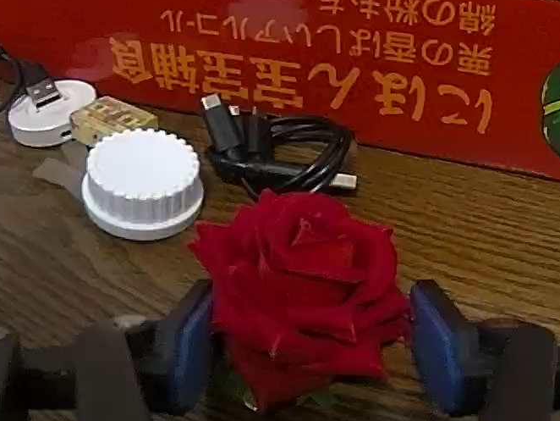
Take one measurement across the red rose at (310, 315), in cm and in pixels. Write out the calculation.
Actual size ≈ 4.4 cm
Edge pixels: (278, 193), (329, 384)
Size in the image = sqrt((329 - 278)^2 + (384 - 193)^2) = 198 px
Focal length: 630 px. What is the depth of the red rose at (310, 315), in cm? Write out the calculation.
Depth = focal length * actual size / size in the image = 630 * 4.4 / 198 = 14.0 cm
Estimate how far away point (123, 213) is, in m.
0.191
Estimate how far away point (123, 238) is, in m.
0.194
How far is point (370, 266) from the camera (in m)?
0.134
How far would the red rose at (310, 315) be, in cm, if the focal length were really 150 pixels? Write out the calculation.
Depth = focal length * actual size / size in the image = 150 * 4.4 / 198 = 3.3 cm
